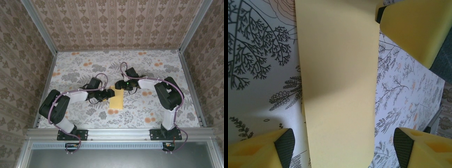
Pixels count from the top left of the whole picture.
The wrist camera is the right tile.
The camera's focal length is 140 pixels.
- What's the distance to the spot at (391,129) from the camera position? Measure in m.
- 0.241 metres
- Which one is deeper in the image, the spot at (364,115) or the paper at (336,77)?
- the spot at (364,115)
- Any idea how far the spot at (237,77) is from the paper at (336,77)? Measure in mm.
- 71 millimetres
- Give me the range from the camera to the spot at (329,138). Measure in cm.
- 13.1 centimetres
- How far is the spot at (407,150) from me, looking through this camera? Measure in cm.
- 7.5 centimetres
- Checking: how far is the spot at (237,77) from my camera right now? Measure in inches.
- 2.8 inches
